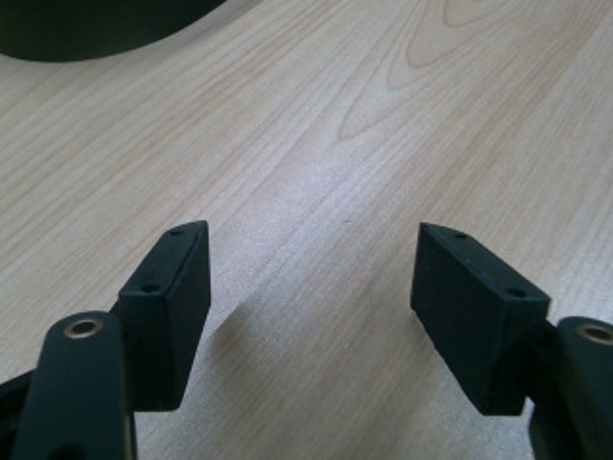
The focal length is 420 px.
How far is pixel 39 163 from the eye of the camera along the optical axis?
0.145 meters

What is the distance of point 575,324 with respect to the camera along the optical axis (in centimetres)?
6.8

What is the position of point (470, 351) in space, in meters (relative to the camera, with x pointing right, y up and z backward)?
(0.029, -0.022, -0.077)

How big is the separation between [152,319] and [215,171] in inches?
3.21

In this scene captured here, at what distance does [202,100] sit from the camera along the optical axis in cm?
15.9

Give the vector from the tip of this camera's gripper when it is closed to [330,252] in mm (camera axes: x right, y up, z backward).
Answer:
(7, 1, -10)

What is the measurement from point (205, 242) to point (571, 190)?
11.1 centimetres

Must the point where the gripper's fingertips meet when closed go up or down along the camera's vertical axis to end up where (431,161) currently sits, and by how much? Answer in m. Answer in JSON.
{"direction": "up", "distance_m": 0.030}

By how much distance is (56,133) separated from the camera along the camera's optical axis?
0.500 ft

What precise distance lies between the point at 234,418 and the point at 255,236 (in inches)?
2.03

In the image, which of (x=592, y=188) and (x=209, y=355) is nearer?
(x=209, y=355)

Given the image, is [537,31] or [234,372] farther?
[537,31]

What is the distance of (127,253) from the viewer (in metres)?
0.125

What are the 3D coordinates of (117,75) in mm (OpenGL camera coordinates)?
(-79, 65, -168)

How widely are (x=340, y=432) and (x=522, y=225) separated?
7.9cm

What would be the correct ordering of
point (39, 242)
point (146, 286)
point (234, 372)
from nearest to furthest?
point (146, 286) < point (234, 372) < point (39, 242)

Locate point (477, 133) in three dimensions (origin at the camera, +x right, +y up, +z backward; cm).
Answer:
(5.8, 3.3, -14.6)

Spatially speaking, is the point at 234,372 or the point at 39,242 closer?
the point at 234,372

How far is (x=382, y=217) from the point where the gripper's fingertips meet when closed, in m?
0.030

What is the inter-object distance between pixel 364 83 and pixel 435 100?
2.7cm

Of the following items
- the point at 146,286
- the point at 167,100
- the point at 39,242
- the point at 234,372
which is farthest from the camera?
the point at 167,100

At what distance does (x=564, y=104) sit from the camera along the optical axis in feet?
0.495

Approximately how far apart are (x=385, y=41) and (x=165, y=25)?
9.4 cm

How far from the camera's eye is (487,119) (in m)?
0.148

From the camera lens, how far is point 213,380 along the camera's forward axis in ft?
0.346

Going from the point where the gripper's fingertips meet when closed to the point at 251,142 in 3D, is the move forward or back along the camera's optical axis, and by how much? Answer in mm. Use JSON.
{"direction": "forward", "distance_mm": 33}

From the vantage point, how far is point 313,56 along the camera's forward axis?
169 millimetres
